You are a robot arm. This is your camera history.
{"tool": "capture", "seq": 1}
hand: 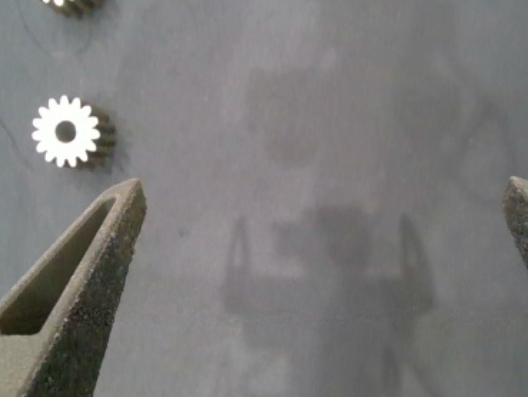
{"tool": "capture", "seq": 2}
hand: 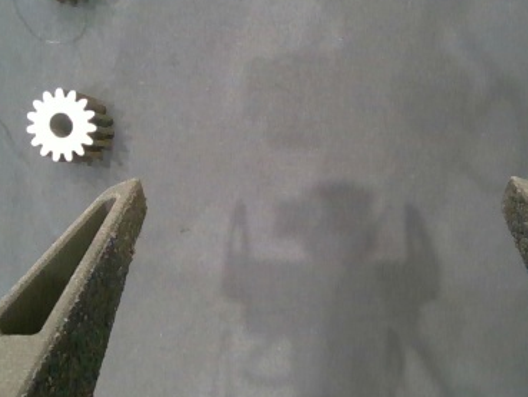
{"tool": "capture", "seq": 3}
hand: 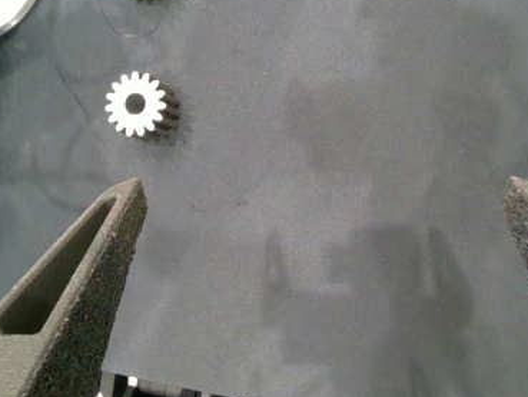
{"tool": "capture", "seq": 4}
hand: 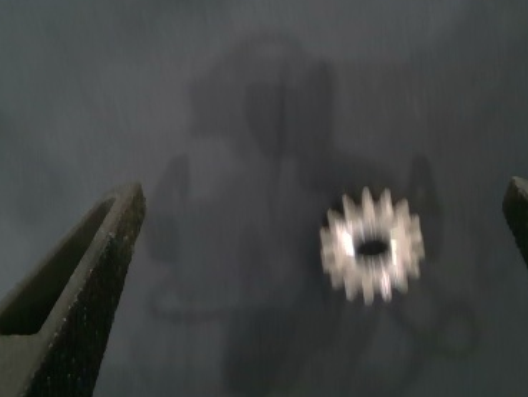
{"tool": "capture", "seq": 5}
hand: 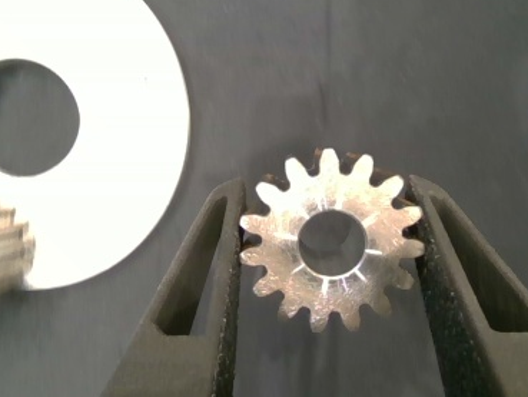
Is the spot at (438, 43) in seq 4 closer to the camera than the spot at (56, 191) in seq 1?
yes
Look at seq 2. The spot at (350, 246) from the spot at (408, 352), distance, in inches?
2.9
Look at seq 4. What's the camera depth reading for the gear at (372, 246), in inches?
7.6
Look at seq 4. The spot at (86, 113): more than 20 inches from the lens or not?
no
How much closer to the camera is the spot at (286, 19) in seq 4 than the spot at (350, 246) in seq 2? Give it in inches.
3.6
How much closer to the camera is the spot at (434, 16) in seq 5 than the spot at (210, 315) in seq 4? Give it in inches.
1.2
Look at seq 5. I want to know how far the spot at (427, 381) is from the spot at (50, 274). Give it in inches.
6.7
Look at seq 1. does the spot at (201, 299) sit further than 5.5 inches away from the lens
yes
